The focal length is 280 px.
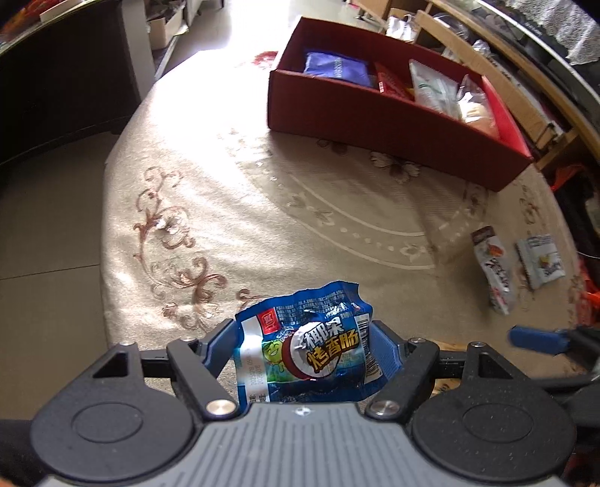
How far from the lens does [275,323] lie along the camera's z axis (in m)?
0.137

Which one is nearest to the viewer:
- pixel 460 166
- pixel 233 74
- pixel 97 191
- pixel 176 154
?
pixel 176 154

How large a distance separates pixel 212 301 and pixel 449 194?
24.3 centimetres

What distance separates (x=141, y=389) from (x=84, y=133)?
59.3cm

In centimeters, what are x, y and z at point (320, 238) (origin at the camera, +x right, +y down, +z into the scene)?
(1.4, -1.7, 21.1)

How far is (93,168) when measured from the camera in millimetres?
408

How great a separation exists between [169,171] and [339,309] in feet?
0.606

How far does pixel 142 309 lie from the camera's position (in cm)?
17.0

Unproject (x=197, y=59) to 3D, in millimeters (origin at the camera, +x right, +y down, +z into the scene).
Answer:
(-144, -277, 289)

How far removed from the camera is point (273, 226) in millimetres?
209

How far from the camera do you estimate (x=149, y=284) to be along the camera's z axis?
0.583 feet

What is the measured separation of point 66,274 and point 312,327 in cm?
54.0

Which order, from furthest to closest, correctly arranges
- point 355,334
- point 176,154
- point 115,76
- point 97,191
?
point 97,191 → point 115,76 → point 176,154 → point 355,334

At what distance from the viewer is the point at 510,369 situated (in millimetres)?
66

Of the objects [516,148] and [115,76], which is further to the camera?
[115,76]

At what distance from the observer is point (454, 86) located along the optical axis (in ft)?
0.868

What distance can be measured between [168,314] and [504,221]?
34.2 cm

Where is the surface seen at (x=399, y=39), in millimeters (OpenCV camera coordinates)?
(128, -291, 265)

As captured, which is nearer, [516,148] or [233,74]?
[516,148]

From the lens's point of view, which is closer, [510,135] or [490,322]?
[490,322]

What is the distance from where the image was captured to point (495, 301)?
0.197m

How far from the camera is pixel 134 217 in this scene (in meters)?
0.195

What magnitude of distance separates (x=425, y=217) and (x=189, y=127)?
24.2cm
